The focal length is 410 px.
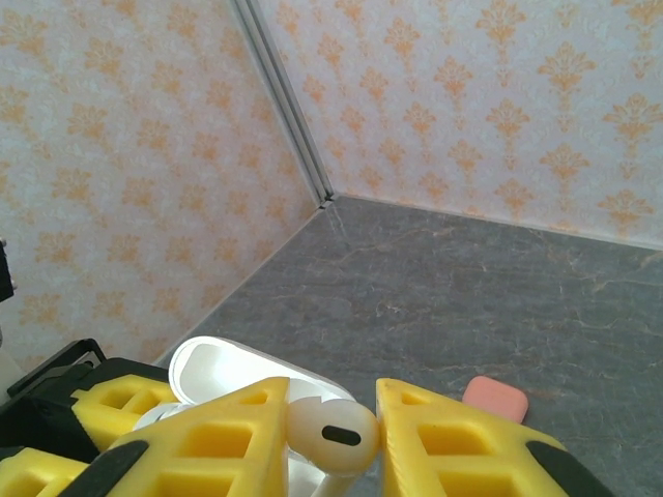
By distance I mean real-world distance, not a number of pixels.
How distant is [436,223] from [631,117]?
0.305 metres

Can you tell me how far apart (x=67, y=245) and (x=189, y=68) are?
34.1cm

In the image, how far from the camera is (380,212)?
76.7cm

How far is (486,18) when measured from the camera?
48.6 centimetres

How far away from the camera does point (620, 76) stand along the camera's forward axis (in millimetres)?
436

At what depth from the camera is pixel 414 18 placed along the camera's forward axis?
54.3 centimetres

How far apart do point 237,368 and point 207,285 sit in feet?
2.280

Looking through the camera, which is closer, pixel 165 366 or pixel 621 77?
pixel 621 77

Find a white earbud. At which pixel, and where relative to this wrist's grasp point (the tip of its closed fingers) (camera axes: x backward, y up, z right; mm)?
[334, 440], offset (15, -3, -1)

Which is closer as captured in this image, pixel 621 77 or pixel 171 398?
pixel 171 398

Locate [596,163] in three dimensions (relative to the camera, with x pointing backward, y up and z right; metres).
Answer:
(-0.509, 0.104, 0.330)

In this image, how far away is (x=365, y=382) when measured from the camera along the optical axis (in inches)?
19.46

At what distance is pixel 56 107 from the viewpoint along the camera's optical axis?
0.552 metres

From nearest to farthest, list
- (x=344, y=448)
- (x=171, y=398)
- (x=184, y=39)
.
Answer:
1. (x=344, y=448)
2. (x=171, y=398)
3. (x=184, y=39)

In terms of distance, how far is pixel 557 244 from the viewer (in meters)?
0.560

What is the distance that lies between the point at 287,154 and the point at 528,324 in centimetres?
57.6

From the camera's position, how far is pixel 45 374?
0.151 m

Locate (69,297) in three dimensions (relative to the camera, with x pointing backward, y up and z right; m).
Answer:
(-0.612, -0.080, -0.405)
